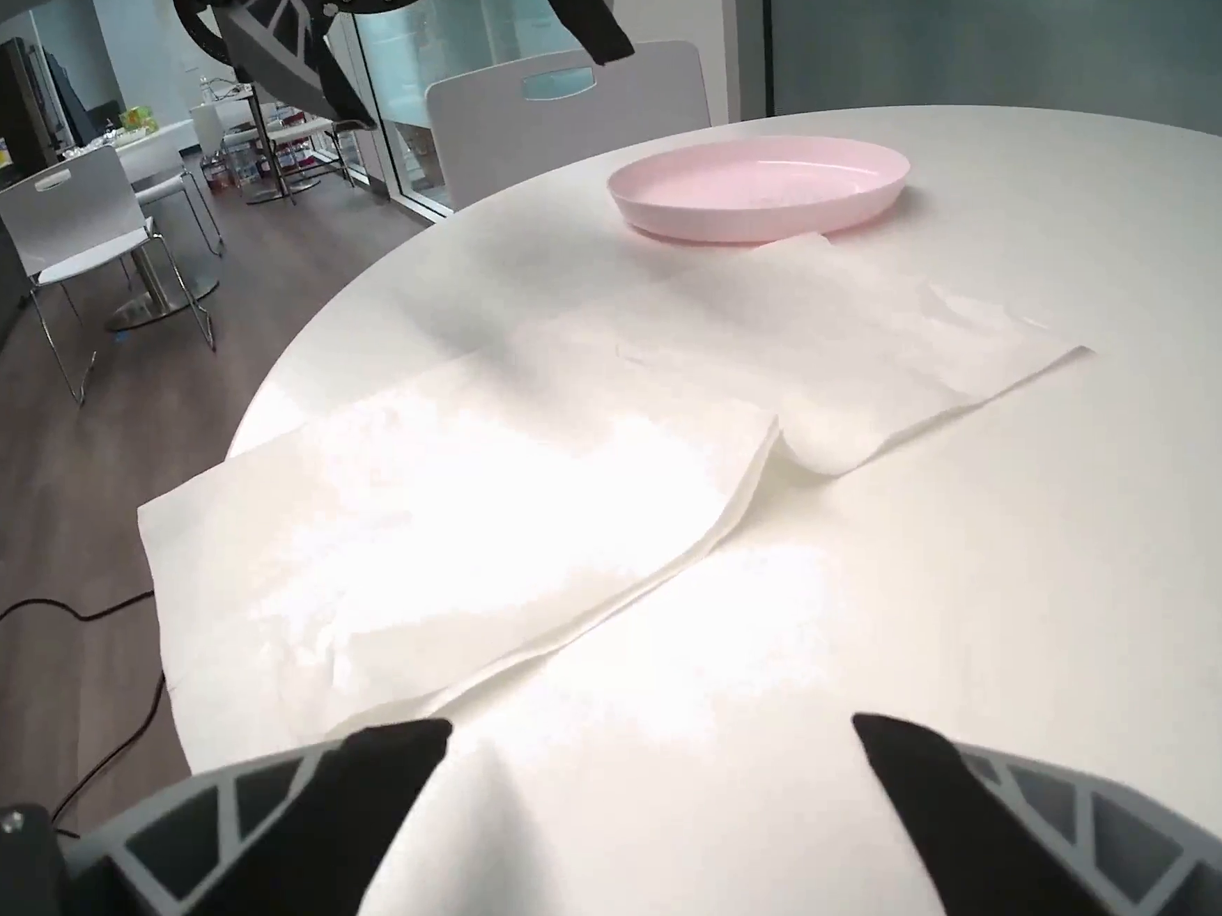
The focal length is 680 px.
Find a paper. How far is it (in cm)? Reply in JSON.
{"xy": [427, 539], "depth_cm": 19.8}
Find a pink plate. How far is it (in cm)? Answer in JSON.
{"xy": [737, 189], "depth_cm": 43.5}
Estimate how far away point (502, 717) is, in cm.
14.8
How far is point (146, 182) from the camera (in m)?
3.25
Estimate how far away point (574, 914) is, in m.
0.12
